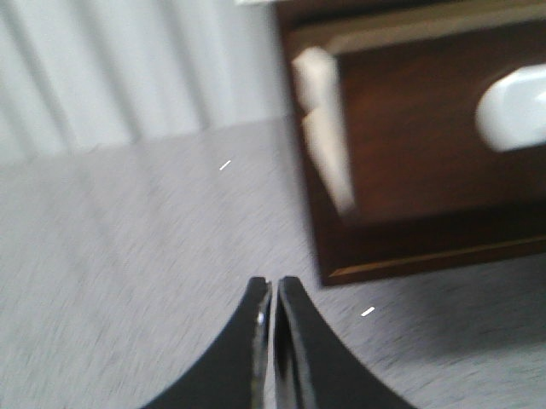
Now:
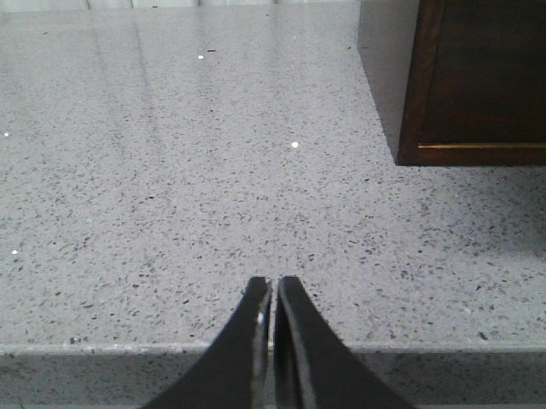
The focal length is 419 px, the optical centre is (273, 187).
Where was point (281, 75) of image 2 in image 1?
[217, 208]
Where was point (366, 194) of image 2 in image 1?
hidden
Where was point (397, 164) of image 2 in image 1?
[321, 285]
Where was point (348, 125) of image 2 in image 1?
[278, 253]
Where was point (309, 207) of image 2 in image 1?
hidden
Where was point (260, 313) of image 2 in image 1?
on the gripper
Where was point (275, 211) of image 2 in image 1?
hidden
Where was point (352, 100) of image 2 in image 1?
[279, 225]
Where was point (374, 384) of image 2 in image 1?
on the gripper
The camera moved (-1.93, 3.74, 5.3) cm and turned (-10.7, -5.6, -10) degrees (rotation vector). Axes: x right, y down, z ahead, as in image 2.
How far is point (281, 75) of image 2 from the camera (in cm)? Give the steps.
In image 1: (217, 208)
Lens distortion: small
With the camera's turn undone = (217, 208) rotated by (10.7, 5.6, 10) degrees = (262, 123)
Parallax in y = 123 - 75 = 48 px
Pixels from centre = 123 - 187 = -64 px
Depth = (focal length × move down - pixels from centre × move ahead) / parallax = (419 × 3.74 - (-64) × 5.3) / 48 = (1567.06 - (-339.2)) / 48 = 1906.26 / 48 = 39.7 cm
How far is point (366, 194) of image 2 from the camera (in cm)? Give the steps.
In image 1: hidden, so can't triangulate
Depth by eye ≈ 23.4 cm
